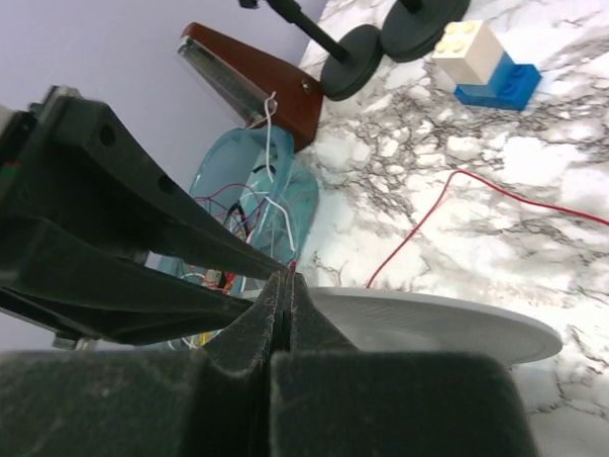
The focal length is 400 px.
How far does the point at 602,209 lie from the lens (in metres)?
0.262

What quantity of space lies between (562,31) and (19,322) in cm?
73.7

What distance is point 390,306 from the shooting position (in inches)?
6.53

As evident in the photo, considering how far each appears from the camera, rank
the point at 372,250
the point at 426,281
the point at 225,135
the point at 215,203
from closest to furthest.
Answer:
the point at 426,281, the point at 372,250, the point at 225,135, the point at 215,203

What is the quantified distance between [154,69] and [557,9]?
0.510 metres

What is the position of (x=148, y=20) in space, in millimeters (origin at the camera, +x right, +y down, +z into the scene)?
(-225, -301, 571)

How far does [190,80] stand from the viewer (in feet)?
2.027

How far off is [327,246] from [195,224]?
297 mm

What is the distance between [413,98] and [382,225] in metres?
0.150

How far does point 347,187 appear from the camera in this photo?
47.0cm

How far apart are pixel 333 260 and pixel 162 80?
389mm

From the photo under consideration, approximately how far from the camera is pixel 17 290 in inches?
4.49

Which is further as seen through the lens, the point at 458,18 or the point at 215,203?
the point at 215,203

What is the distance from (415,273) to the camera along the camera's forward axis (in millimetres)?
356

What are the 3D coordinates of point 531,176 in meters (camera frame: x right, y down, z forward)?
(0.177, -0.041, 0.307)

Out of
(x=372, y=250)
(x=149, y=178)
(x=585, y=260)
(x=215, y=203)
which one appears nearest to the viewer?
(x=149, y=178)

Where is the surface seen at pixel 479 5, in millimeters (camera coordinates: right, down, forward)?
(182, -232, 411)

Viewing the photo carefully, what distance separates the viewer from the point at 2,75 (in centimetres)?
49.6

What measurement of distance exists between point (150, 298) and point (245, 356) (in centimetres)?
8.9

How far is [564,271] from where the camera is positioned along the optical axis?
267 mm

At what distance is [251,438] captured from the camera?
60mm

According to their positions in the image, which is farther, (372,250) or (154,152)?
(154,152)

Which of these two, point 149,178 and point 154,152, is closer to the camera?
point 149,178
